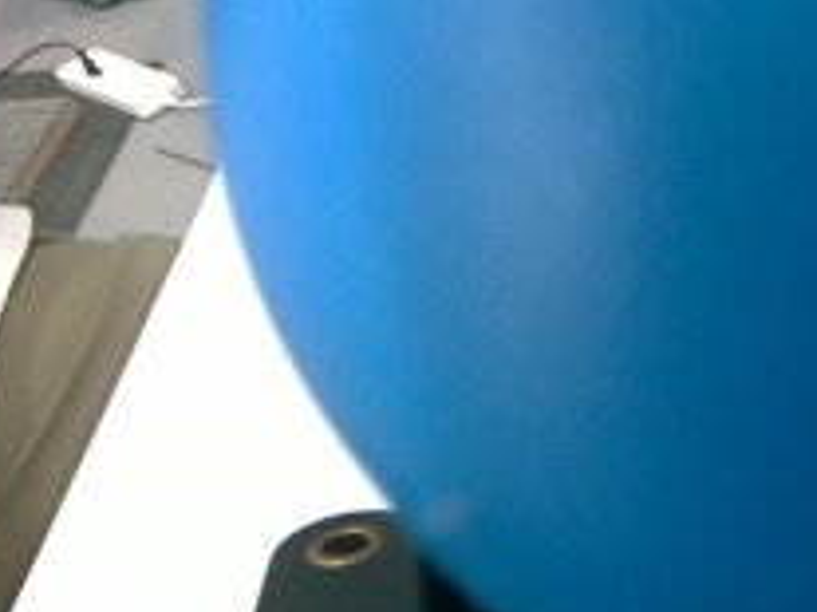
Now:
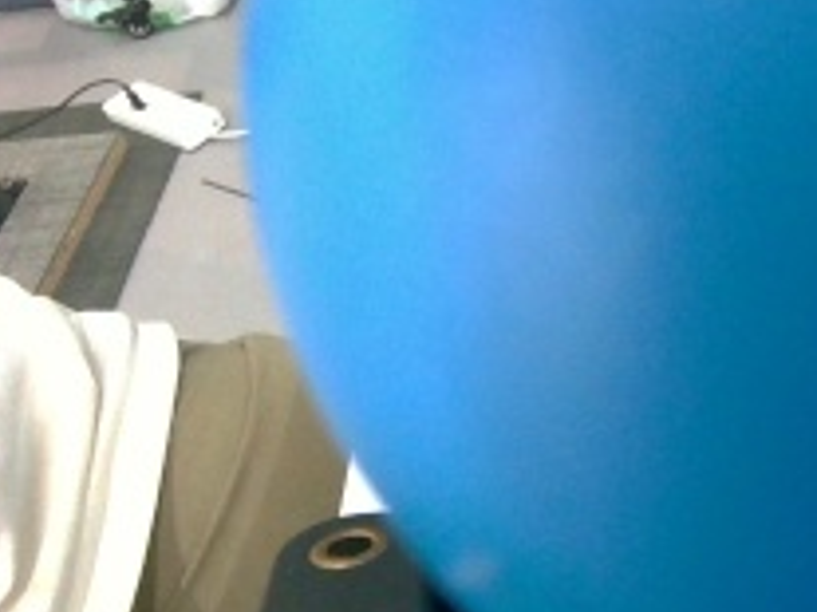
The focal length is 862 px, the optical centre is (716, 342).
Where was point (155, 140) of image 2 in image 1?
[110, 107]
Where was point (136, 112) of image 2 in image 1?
[90, 78]
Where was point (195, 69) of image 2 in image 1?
[157, 39]
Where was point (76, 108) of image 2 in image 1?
[27, 72]
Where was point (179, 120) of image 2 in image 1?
[136, 87]
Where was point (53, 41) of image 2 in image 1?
[10, 8]
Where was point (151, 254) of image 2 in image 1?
[96, 221]
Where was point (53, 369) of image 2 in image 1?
out of view
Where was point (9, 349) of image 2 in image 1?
out of view
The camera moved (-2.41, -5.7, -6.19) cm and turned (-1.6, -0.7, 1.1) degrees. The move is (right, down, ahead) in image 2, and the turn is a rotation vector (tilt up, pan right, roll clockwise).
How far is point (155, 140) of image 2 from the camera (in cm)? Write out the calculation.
Same point in image 1: (110, 107)
Lens distortion: small
Without the rotation = (110, 107) rotated by (1.6, 0.7, -1.1) degrees = (116, 95)
Disparity in y = 95 - 140 = -45 px
Pixels from centre = 95 - 342 = -247 px
Depth = (focal length * move down - pixels from centre * move ahead) / disparity = (862 * (-5.7) - (-247) * (-6.19)) / (-45) = (-4913.4 - 1528.93) / (-45) = -6442.33 / (-45) = 143.2 cm
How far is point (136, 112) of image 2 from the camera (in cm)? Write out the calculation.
Same point in image 1: (90, 78)
Lens distortion: small
Without the rotation = (90, 78) rotated by (1.6, 0.7, -1.1) degrees = (95, 66)
Disparity in y = 66 - 112 = -46 px
Pixels from centre = 66 - 342 = -276 px
Depth = (focal length * move down - pixels from centre * move ahead) / disparity = (862 * (-5.7) - (-276) * (-6.19)) / (-46) = (-4913.4 - 1708.44) / (-46) = -6621.84 / (-46) = 144.0 cm
